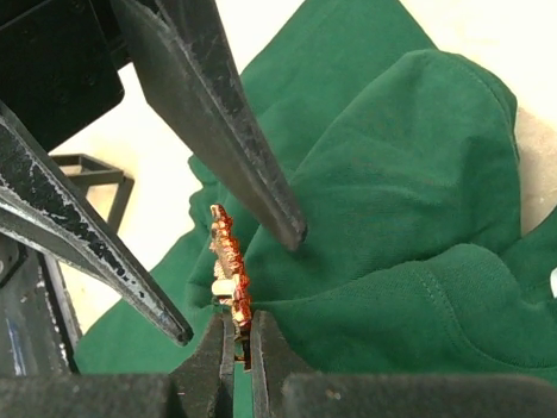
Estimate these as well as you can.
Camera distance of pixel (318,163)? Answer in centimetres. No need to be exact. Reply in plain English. In camera coordinates, pixel (318,163) has a depth of 20cm.
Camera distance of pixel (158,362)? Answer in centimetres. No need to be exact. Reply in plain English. In camera coordinates, pixel (158,362) has a depth of 37cm.
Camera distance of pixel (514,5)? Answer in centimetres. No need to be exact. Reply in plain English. In camera coordinates, pixel (514,5) has a depth of 27cm.
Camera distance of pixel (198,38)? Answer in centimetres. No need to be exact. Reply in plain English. In camera coordinates, pixel (198,38) has a depth of 12cm.
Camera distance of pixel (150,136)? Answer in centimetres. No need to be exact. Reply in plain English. In camera coordinates, pixel (150,136) has a depth of 43cm.
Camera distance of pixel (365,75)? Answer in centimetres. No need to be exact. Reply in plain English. In camera coordinates, pixel (365,75) has a depth of 31cm.
